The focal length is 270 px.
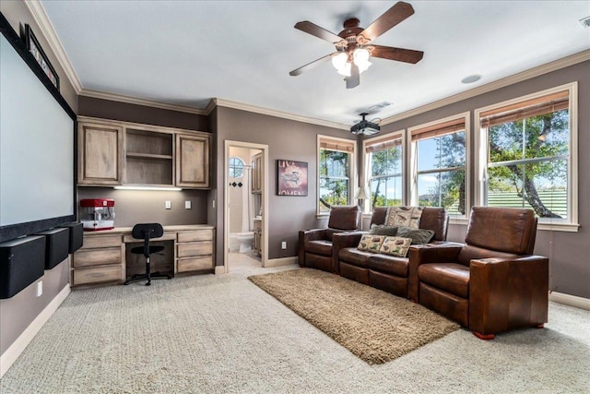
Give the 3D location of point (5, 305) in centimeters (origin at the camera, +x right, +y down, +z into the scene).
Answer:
(-201, 76, 190)

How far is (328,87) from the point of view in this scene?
3.84m

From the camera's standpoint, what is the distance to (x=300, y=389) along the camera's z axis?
1661 mm

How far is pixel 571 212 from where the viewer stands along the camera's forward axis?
306cm

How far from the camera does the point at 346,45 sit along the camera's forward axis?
2.39 meters

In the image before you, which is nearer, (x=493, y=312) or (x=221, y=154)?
(x=493, y=312)

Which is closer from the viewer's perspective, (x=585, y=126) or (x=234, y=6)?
(x=234, y=6)

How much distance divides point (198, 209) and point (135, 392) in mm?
3357

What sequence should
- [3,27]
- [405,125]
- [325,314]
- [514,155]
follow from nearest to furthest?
[3,27] → [325,314] → [514,155] → [405,125]

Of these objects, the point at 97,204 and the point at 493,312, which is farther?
the point at 97,204

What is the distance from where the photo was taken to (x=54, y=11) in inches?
91.0

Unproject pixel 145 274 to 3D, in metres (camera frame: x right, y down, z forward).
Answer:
(-2.24, 1.16, 4.08)

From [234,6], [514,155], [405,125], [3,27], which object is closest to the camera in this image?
[3,27]

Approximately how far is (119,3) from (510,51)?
381cm

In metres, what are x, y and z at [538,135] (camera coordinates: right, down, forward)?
(3.02, -0.77, 3.39)

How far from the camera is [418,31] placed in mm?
2602

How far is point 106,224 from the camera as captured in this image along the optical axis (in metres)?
3.77

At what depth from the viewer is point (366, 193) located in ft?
17.9

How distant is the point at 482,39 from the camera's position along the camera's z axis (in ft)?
8.91

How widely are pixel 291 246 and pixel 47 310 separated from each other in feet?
11.1

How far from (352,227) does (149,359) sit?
354 cm

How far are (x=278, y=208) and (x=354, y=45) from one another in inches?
122

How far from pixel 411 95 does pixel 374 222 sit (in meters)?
2.04
